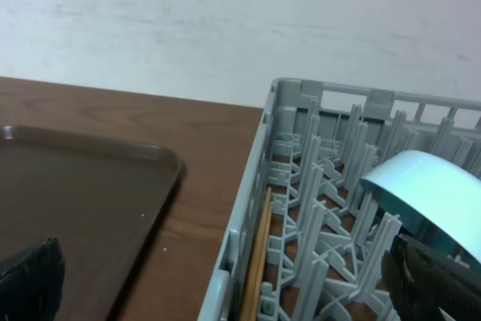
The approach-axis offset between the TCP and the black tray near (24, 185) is 253 millimeters.
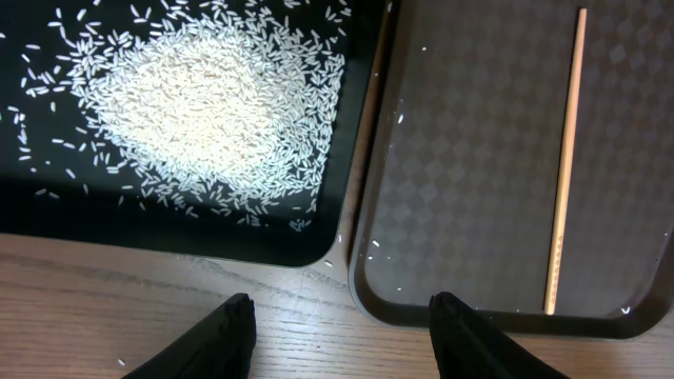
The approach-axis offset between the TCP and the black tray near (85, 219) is 110 millimeters.
